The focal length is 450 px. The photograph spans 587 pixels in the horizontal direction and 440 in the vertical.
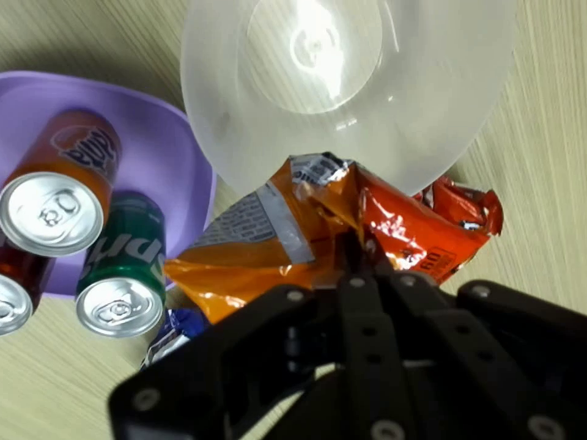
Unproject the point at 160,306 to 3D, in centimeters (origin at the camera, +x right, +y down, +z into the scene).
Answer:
(-8.8, 5.7, 29.4)

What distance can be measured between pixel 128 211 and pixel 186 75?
0.447 ft

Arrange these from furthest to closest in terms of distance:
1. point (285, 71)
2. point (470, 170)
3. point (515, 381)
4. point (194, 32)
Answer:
point (470, 170) > point (285, 71) > point (194, 32) > point (515, 381)

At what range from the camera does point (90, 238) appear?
0.262 m

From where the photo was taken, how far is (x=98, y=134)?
0.299 m

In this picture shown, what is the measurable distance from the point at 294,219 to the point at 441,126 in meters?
0.205

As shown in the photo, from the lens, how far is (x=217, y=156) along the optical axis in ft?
0.931

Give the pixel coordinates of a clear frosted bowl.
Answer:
(443,115)

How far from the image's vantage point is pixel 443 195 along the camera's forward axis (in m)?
0.374

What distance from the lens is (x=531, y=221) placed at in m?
0.469

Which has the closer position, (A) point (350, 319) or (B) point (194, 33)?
(A) point (350, 319)

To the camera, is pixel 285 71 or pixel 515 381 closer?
pixel 515 381

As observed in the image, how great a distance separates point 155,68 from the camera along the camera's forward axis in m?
0.315

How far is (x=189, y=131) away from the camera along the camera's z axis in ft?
1.118

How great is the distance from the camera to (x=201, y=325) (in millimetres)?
397

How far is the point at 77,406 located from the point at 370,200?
0.465 metres

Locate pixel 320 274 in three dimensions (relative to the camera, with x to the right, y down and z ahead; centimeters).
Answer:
(0.9, 1.8, 15.2)

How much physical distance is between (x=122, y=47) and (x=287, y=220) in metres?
0.217
